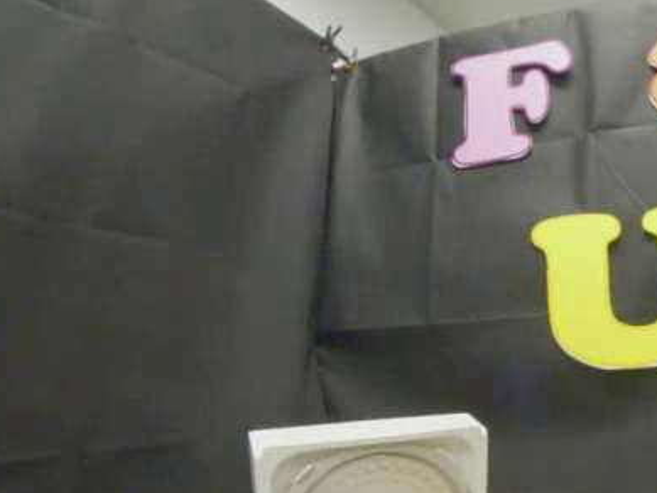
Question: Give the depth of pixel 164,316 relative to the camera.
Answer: 97.9 centimeters

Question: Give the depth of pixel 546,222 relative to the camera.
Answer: 98.0 centimeters

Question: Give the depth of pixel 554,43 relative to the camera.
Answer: 112.1 centimeters

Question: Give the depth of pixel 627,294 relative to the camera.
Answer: 83.7 centimeters

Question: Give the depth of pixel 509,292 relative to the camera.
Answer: 98.8 centimeters

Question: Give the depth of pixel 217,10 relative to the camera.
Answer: 120.1 centimeters

